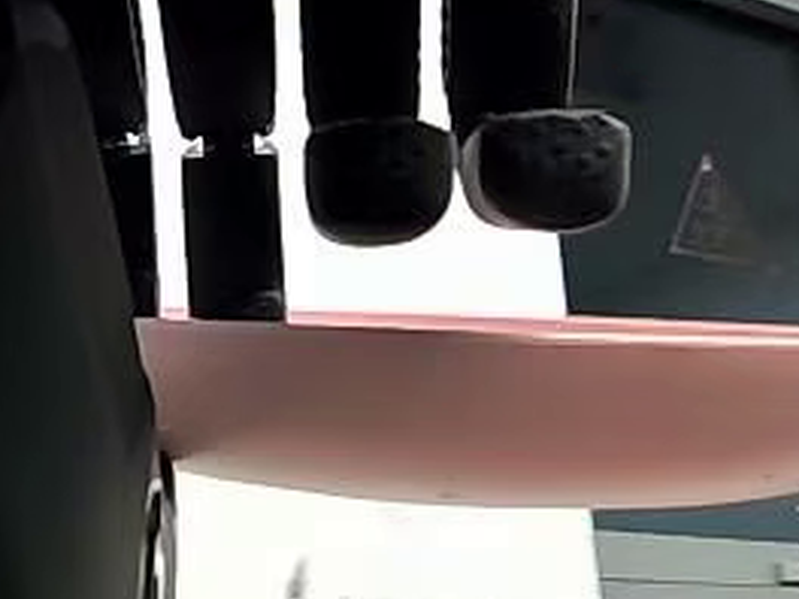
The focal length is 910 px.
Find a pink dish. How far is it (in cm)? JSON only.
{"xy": [391, 406], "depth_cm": 10.3}
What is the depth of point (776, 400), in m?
0.11
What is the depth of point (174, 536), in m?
0.12
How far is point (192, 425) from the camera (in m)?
0.11
